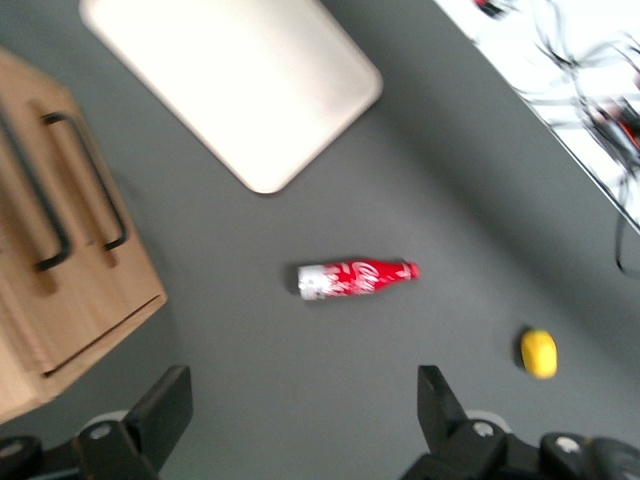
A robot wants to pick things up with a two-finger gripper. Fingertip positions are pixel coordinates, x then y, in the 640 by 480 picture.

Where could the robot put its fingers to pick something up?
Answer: [[356, 254], [359, 296]]

